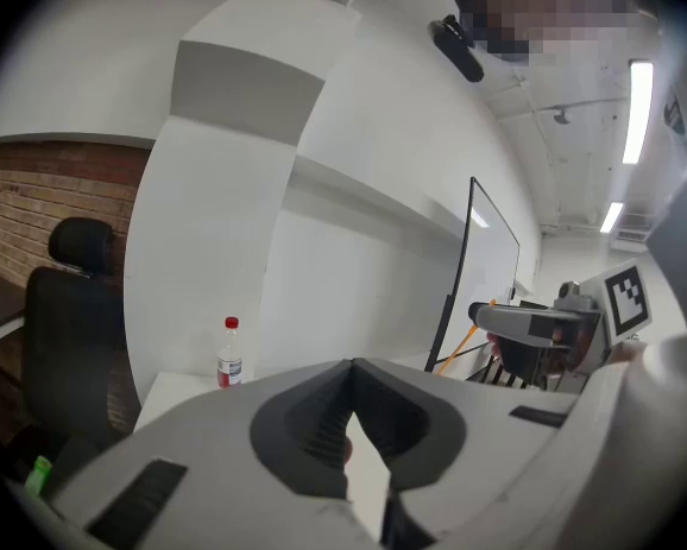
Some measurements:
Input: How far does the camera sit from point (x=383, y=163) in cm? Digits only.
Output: 62.2
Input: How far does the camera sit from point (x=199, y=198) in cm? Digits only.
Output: 34.9
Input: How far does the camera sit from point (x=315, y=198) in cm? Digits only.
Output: 66.7
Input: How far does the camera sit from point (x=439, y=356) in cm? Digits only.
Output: 68.9
